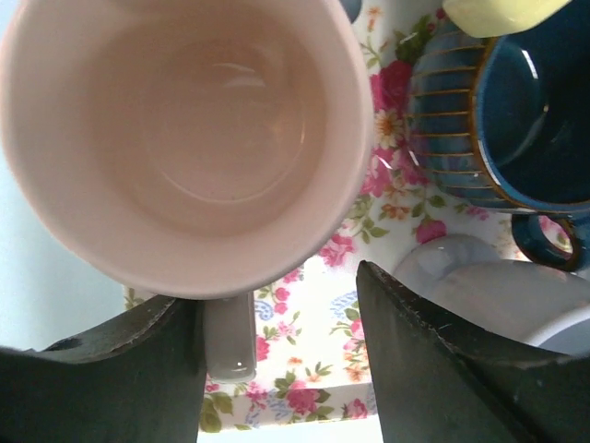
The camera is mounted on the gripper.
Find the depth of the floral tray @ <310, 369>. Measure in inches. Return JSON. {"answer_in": 8.3}
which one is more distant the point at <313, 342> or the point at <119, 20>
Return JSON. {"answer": "point at <313, 342>"}
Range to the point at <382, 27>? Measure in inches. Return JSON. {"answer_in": 6.8}
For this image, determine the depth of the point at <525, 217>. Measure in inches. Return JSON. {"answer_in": 7.3}
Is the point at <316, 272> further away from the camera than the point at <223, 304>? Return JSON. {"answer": true}
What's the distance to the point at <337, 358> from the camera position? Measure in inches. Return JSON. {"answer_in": 8.3}
